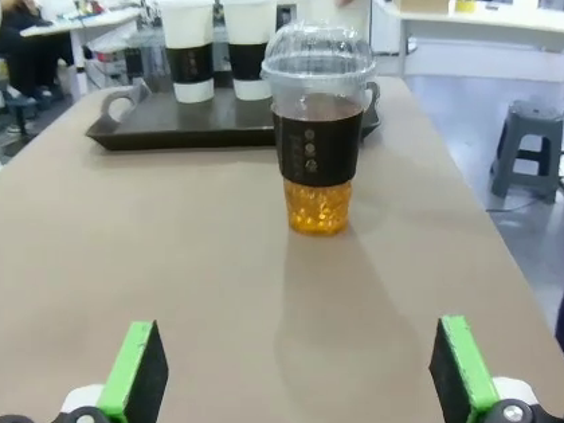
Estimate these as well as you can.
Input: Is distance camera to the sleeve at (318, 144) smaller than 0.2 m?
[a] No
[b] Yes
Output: [a] No
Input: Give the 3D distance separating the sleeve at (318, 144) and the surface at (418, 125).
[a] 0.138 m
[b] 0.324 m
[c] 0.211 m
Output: [b] 0.324 m
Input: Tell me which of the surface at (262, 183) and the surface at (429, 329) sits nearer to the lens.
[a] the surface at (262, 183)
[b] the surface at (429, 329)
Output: [b] the surface at (429, 329)
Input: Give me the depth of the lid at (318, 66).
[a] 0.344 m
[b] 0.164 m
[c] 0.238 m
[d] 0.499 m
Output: [a] 0.344 m
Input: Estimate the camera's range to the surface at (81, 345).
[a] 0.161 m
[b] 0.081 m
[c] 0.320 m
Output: [c] 0.320 m
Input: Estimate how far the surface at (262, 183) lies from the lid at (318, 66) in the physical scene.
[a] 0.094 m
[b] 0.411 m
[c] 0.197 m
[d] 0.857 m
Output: [c] 0.197 m
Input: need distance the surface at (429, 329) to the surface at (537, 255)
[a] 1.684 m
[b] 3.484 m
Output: [a] 1.684 m
